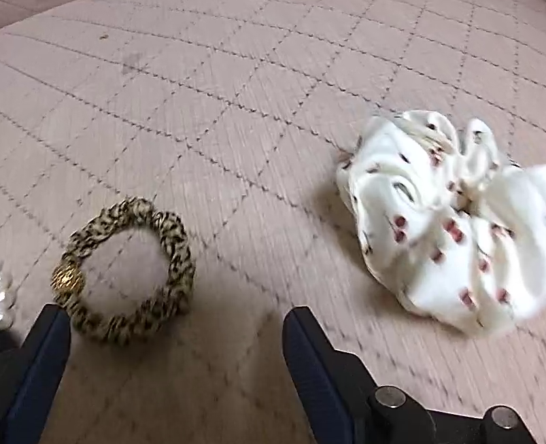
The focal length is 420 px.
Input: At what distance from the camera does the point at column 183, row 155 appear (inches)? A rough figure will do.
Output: 7
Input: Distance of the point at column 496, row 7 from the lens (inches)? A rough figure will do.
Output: 10
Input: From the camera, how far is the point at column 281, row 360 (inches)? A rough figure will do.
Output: 5
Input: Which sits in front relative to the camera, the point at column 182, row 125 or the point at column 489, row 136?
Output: point at column 489, row 136
